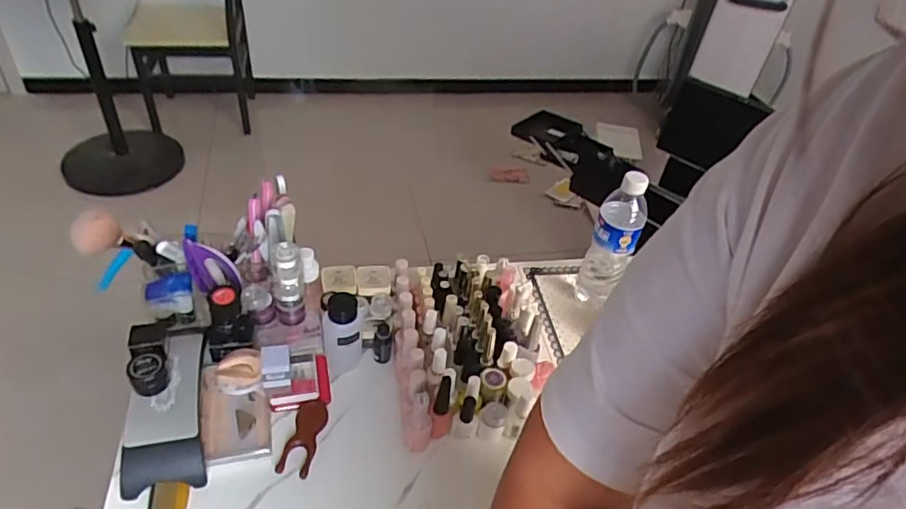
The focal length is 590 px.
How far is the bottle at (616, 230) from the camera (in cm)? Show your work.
Opposite edges: (640, 171), (587, 303)
Physical size: about 20.5 cm
Size in pixels = sqrt((640 - 587)^2 + (303 - 171)^2) = 142 px
Distance = focal length * physical size / size in pixels = 590 * 20.5 / 142 = 85.2 cm
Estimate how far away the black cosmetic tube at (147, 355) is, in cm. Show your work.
Opposite edges: (145, 323), (150, 397)
Physical size: about 8.3 cm
Size in pixels = sqrt((150 - 145)^2 + (397 - 323)^2) = 74 px
Distance = focal length * physical size / size in pixels = 590 * 8.3 / 74 = 66.2 cm
